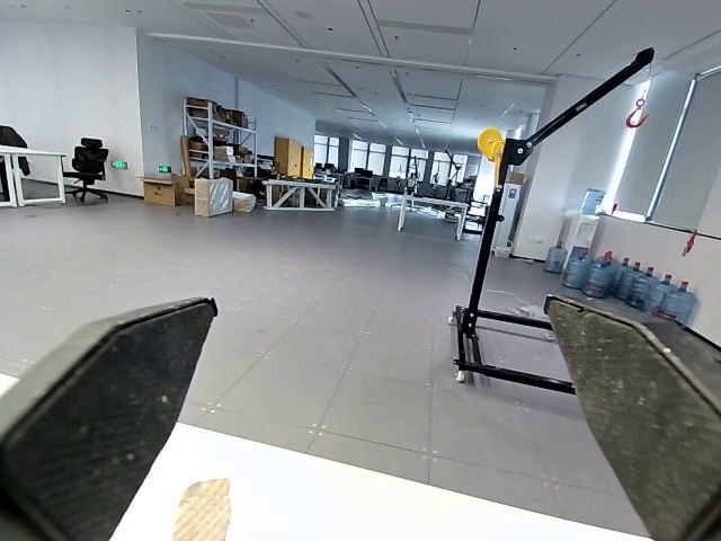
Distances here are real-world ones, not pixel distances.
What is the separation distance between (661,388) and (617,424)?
0.01 meters

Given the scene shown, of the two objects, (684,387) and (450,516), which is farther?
(450,516)

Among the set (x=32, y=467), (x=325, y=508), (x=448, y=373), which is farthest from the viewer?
(x=448, y=373)

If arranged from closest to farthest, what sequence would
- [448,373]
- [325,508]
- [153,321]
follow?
1. [153,321]
2. [325,508]
3. [448,373]

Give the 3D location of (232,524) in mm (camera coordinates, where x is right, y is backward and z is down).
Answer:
(-146, -358, 247)

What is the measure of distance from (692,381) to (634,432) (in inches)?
0.67

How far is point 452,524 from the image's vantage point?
38.6cm

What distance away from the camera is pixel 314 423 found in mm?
1579

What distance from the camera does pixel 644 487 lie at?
0.207 ft

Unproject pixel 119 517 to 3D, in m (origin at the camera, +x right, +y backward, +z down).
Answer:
(-0.045, -0.061, 0.041)

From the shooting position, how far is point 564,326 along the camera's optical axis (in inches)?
3.53

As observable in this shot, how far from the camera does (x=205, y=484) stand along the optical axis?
1.303 ft

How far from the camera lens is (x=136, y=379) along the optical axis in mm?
65

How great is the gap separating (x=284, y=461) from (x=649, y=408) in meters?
0.46

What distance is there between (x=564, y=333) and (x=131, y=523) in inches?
17.75

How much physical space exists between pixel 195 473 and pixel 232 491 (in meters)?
0.06

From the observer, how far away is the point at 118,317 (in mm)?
66

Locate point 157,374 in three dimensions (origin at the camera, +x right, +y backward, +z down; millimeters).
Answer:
(-45, -72, 18)

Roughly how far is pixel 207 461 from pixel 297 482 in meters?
0.12

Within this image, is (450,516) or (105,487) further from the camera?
(450,516)

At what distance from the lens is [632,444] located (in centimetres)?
6.7

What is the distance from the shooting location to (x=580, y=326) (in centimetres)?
8.3

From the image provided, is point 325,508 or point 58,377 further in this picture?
point 325,508
